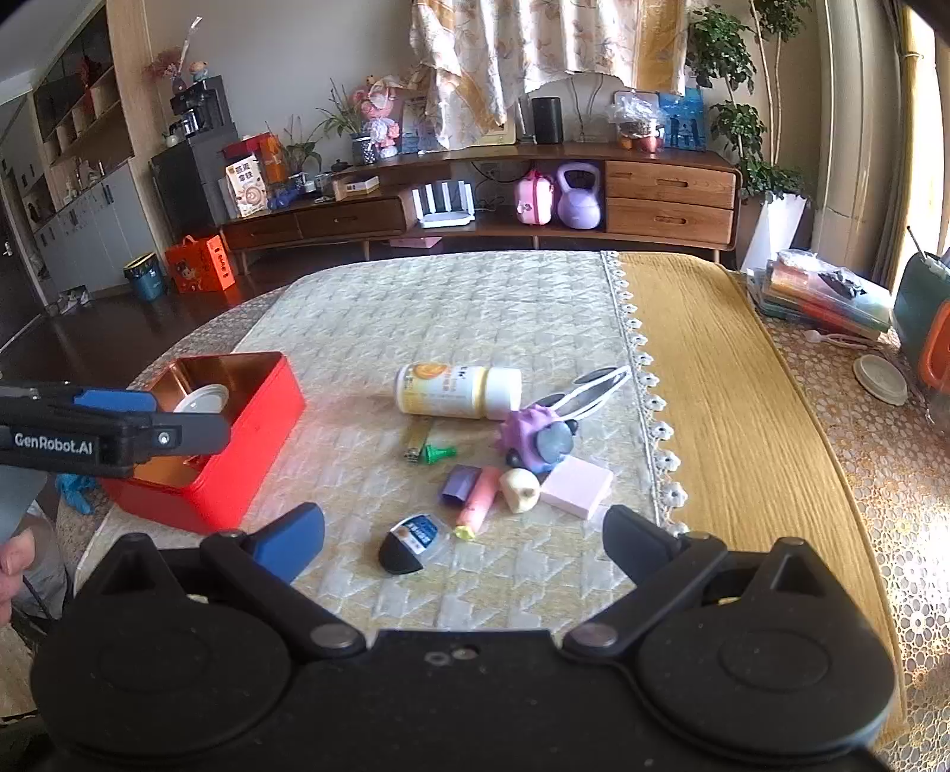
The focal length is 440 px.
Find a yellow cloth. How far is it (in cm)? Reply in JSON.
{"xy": [760, 472], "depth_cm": 29.7}
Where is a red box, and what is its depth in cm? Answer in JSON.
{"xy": [199, 266], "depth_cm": 207.1}
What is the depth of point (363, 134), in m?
1.705
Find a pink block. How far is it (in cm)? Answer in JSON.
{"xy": [575, 486], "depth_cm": 30.6}
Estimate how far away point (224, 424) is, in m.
0.187
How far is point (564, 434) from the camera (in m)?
0.310
